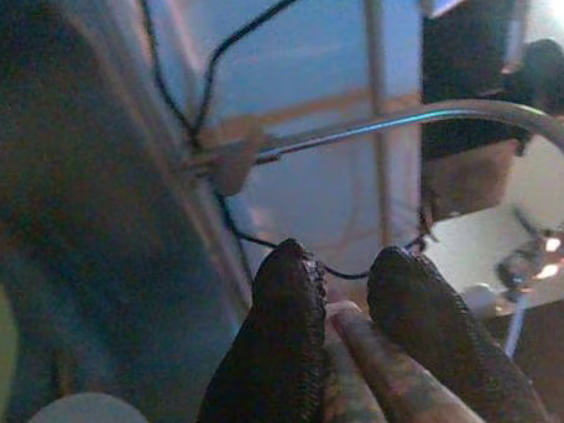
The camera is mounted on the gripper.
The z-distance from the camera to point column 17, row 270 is 41 cm.
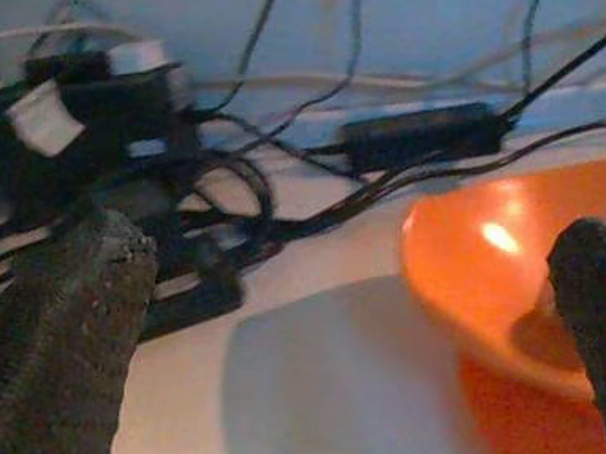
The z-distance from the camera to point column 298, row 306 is 37 cm.
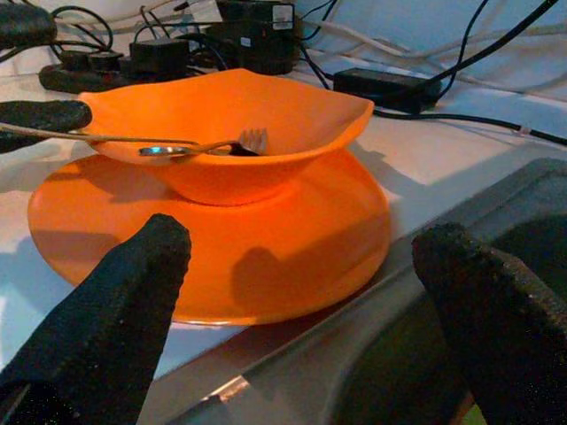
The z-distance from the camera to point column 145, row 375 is 7 cm.
